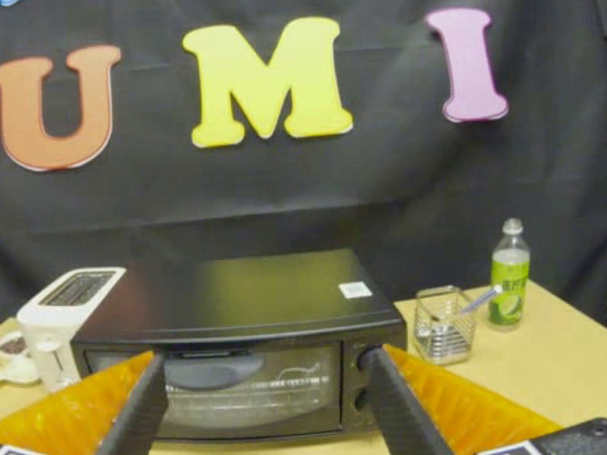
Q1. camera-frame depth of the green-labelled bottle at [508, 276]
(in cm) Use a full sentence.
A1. The camera sees the green-labelled bottle at [508, 276] at a depth of 58.4cm.

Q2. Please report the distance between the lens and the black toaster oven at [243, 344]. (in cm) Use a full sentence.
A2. The black toaster oven at [243, 344] lies at roughly 36.3cm from the camera.

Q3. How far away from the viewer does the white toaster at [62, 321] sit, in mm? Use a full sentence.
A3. The distance from the camera to the white toaster at [62, 321] is 452mm.

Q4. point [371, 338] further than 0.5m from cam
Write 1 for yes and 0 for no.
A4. 0

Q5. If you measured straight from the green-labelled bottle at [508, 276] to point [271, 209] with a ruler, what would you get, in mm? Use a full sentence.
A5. As the crow flies, the green-labelled bottle at [508, 276] to point [271, 209] is 484mm.

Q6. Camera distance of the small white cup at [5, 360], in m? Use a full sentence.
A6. The distance between the lens and the small white cup at [5, 360] is 0.549m.

